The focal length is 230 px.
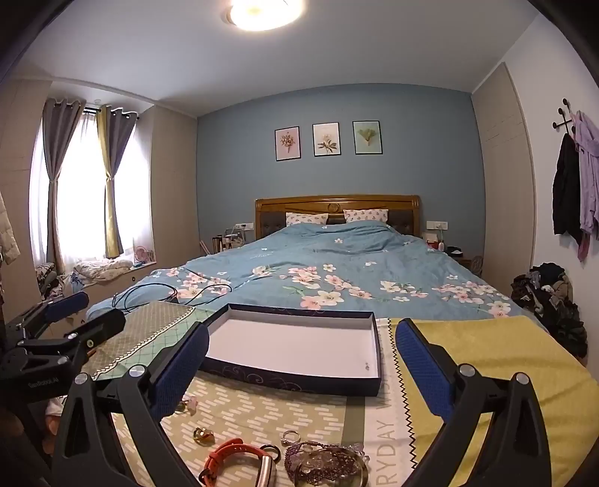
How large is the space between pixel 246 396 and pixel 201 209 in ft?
10.110

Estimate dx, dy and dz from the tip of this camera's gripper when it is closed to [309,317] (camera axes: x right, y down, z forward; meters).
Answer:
(0.016, 0.074, 0.303)

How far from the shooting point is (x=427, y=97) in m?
1.848

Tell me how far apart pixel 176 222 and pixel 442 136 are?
3301 millimetres

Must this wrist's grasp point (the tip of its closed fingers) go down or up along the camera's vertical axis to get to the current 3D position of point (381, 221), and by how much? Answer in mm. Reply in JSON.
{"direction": "up", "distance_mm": 403}

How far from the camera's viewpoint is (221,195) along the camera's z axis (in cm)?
278.2

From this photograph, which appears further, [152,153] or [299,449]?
[152,153]

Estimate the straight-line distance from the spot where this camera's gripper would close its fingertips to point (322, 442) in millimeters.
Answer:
157

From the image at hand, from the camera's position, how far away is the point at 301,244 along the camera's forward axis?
1.666 metres

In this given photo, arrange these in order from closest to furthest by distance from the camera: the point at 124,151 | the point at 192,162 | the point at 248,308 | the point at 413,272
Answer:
the point at 248,308 → the point at 413,272 → the point at 124,151 → the point at 192,162

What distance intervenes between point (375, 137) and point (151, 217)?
2.627m

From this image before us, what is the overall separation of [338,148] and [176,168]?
199.7 cm

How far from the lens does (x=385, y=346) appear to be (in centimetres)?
34.2

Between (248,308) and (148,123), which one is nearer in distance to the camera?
(248,308)

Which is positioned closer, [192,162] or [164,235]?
[164,235]

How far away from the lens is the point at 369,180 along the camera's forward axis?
2.276 m

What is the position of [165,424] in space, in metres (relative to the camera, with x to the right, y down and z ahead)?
(-0.157, 0.191, 0.180)

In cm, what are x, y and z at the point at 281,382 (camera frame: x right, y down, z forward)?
(-2.4, 15.4, 25.9)

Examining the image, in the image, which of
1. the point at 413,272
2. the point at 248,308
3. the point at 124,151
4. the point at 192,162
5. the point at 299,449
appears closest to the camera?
the point at 299,449

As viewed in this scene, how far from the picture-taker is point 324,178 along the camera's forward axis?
240.1 cm

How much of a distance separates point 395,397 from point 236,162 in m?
2.931

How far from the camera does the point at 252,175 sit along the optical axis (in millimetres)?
2614

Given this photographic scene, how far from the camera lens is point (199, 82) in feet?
5.776

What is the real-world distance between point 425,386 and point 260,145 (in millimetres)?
2875

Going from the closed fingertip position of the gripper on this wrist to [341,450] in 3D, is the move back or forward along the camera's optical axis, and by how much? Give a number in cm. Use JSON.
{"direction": "forward", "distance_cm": 2.9}

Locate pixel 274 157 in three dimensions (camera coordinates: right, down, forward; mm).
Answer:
(-305, -1197, 2496)

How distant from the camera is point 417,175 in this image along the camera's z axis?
211.4cm
